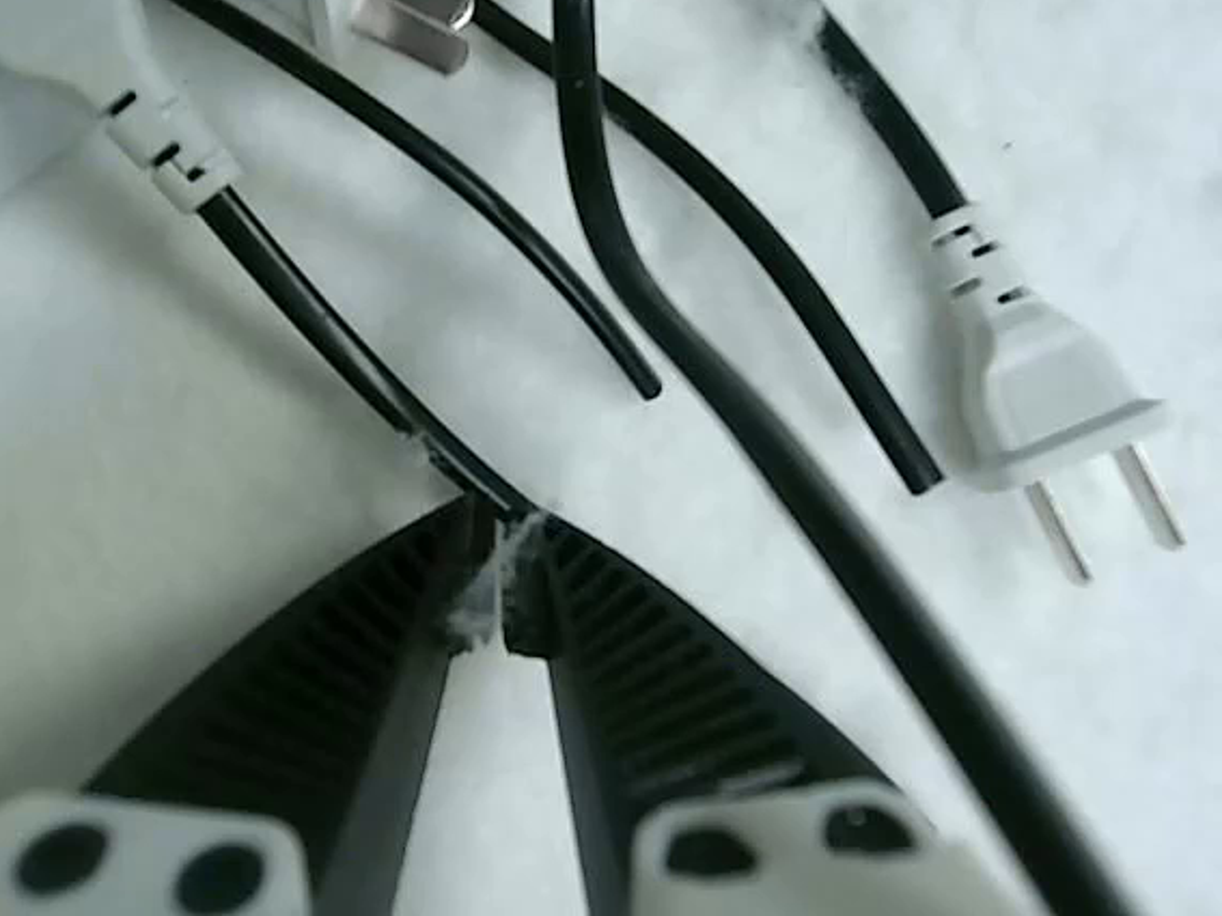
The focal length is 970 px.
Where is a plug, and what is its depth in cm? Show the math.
Pixel: (1052, 404)
Edge pixels: (976, 461), (1100, 342)
Apparent size = √((1100 - 976)² + (461 - 342)²) = 172 px
True size ≈ 2.5 cm
Distance = focal length · true size / apparent size = 970 · 2.5 / 172 = 14.1 cm
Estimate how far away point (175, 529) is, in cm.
13.1
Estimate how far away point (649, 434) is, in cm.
13.7
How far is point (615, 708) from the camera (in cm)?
9.4
